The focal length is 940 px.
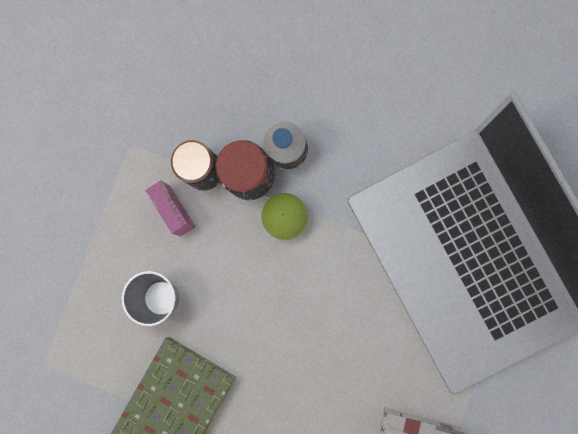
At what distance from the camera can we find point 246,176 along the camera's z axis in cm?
143.8

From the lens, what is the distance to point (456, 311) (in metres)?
1.50

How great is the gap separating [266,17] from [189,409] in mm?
657

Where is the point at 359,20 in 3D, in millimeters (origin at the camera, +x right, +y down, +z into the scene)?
(116, -326, 1562)

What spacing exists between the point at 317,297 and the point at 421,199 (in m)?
0.23

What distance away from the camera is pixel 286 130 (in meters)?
1.42

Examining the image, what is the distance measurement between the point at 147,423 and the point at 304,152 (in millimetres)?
501

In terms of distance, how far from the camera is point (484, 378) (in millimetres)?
1486

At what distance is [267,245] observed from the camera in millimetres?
1543

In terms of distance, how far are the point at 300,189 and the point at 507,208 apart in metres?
0.33

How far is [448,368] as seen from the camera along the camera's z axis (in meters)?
1.49

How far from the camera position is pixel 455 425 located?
1.49 meters

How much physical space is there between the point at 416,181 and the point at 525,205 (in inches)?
6.79

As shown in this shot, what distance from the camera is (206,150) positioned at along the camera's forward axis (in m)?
1.44

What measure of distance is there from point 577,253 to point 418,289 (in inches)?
10.24

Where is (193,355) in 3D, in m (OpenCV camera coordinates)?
(-0.154, 0.222, 1.505)

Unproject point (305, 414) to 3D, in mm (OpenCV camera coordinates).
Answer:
(27, 318, 1516)

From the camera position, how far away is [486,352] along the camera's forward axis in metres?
1.49
